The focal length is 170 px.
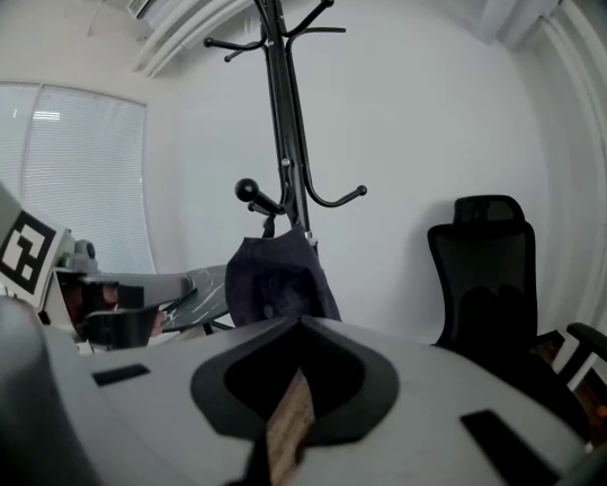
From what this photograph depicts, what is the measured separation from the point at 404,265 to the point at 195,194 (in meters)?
1.513

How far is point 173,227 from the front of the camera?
1329 mm

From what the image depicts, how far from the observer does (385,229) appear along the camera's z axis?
0.795 metres

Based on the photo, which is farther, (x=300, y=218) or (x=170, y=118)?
(x=170, y=118)

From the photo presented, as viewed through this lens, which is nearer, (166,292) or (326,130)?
(166,292)

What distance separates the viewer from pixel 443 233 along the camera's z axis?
621mm

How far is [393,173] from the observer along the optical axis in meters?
0.721

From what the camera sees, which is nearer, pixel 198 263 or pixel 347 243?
pixel 347 243

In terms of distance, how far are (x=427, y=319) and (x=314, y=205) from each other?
2.955ft

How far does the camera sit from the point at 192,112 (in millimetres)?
1071

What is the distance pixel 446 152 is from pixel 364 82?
544 millimetres

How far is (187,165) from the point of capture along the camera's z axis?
1.159 meters

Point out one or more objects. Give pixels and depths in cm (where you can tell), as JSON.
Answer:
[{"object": "bag", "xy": [276, 272]}, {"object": "stand", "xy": [285, 93], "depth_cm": 22.0}]

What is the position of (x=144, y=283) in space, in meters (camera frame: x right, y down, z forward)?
(-0.135, 0.037, 0.112)

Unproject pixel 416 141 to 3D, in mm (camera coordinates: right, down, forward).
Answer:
(539, -470, 645)

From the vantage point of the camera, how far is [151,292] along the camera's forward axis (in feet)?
0.381

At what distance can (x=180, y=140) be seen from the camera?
3.763 ft

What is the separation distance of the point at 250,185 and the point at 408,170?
829 mm
